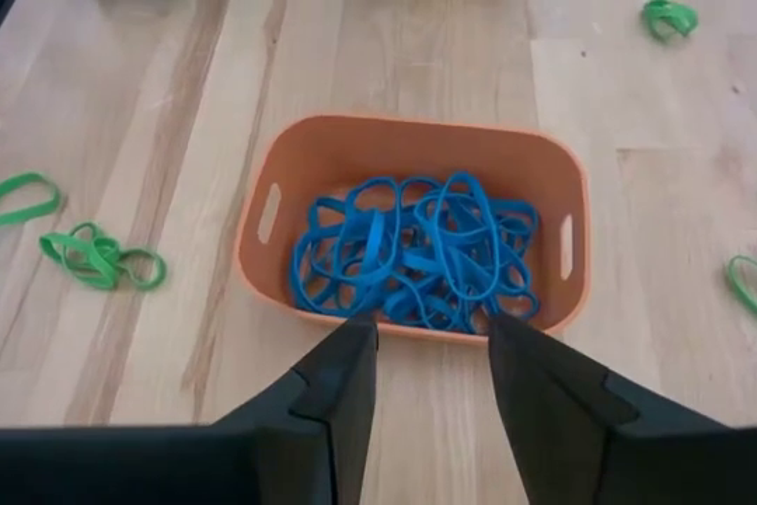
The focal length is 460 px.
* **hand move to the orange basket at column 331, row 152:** left by 1.7 in, up by 0.8 in, forward by 6.2 in
